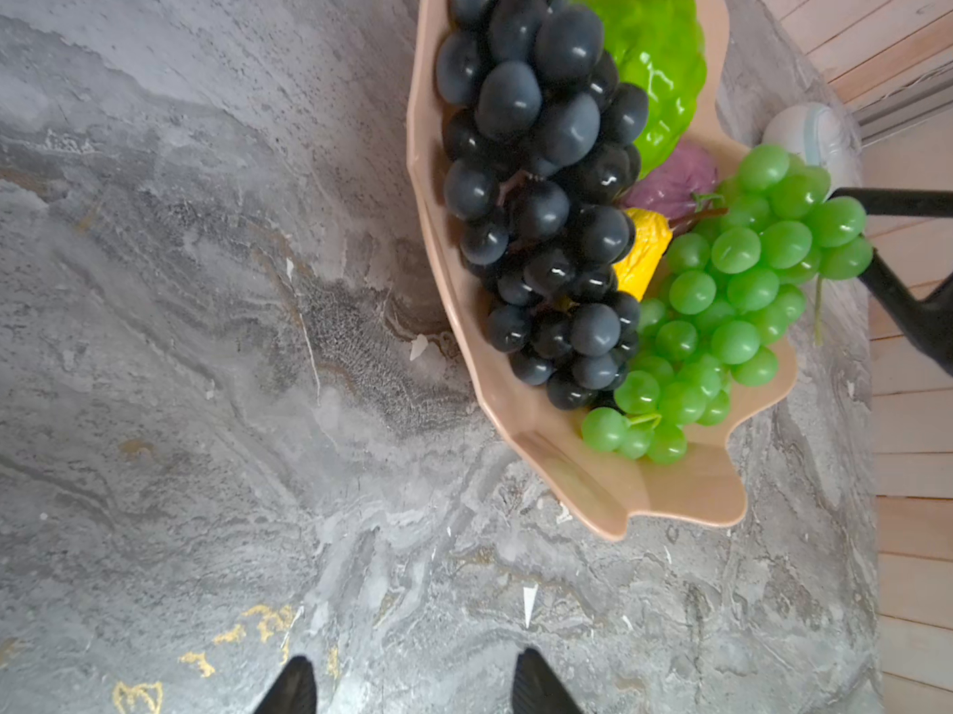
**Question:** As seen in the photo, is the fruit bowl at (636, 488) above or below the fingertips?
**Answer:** above

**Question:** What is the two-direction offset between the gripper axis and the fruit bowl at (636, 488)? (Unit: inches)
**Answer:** right: 4.0in, down: 1.2in

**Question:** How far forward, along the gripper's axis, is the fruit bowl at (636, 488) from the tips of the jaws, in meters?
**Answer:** approx. 0.107m

